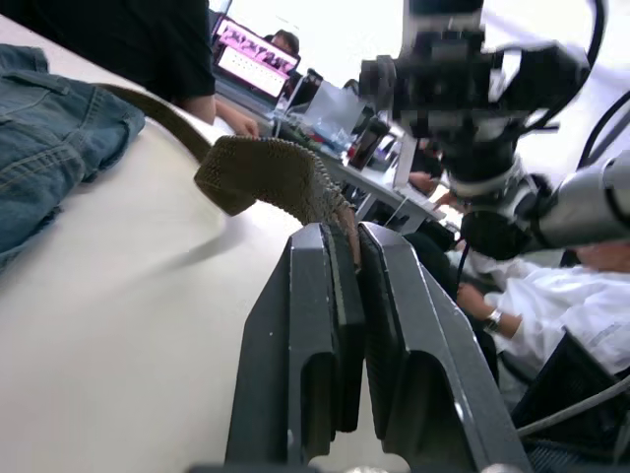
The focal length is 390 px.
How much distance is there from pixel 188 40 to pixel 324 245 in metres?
0.910

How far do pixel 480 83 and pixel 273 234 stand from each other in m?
0.254

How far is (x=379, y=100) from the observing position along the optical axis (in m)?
0.230

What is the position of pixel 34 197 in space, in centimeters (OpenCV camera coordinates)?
(-16.1, -2.1, 22.1)

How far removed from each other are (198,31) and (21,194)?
0.756 m

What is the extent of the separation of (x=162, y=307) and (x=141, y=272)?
3.3 cm

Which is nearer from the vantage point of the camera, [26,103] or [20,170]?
[20,170]

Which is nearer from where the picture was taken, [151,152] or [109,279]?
[109,279]

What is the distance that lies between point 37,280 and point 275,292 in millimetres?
195

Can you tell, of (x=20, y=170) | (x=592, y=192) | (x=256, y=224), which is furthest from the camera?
(x=256, y=224)

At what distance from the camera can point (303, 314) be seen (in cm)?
6.1

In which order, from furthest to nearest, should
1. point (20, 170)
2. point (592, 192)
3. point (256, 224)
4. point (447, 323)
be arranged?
point (256, 224) > point (592, 192) > point (20, 170) > point (447, 323)

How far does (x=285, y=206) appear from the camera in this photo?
0.138 meters

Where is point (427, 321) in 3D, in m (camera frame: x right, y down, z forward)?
(0.019, 0.014, 0.062)

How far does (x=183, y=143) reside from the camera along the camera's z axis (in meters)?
0.483

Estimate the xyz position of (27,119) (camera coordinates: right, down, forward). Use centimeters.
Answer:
(-22.2, -8.9, 29.6)

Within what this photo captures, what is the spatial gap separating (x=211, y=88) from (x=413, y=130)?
0.759m

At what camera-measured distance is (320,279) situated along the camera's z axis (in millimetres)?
66

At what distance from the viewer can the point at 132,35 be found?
805 millimetres

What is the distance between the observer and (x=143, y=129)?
45.9 centimetres

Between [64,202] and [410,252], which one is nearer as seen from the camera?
[410,252]

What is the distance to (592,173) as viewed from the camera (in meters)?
0.308

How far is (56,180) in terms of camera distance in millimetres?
244
